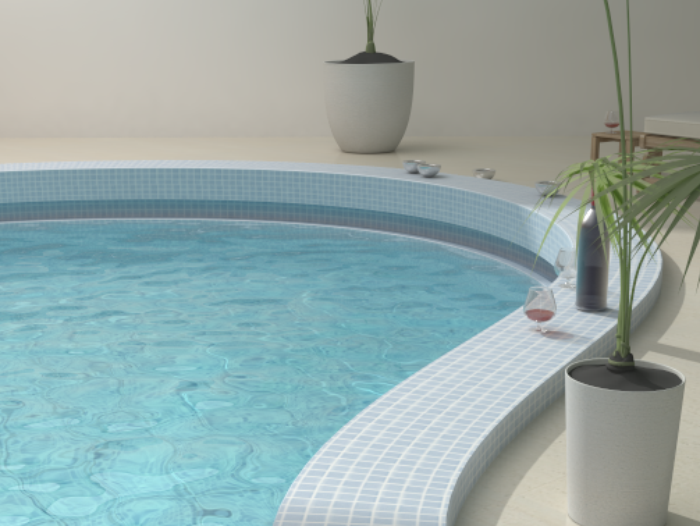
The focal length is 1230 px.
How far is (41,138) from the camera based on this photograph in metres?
10.1

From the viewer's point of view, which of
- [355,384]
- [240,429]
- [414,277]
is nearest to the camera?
[240,429]

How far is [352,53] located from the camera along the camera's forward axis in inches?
391

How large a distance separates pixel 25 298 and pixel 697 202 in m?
3.61

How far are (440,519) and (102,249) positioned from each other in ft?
15.4

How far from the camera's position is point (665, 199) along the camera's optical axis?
2257 mm

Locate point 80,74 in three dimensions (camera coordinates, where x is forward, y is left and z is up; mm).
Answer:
(10040, 2216, 1549)

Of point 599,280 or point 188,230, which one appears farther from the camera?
point 188,230

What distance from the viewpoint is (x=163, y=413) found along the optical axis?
416 cm

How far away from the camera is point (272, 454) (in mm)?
3803

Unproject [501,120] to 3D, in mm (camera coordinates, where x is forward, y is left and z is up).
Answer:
(9982, -1196, 1130)

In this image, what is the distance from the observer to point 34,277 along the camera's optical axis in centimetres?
620

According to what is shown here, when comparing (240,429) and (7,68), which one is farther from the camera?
(7,68)

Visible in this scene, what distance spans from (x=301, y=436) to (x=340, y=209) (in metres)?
3.76

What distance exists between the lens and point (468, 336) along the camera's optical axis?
5.15 m

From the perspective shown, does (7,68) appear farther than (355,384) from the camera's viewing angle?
Yes

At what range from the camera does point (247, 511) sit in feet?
11.1

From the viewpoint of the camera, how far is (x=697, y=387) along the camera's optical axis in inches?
144

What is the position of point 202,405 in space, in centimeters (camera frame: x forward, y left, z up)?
(425, 51, -50)

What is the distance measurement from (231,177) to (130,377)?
3.30m

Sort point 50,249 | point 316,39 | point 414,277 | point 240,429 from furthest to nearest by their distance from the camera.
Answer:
point 316,39 > point 50,249 > point 414,277 > point 240,429

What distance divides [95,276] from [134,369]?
1678 millimetres

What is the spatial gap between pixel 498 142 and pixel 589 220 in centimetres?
552
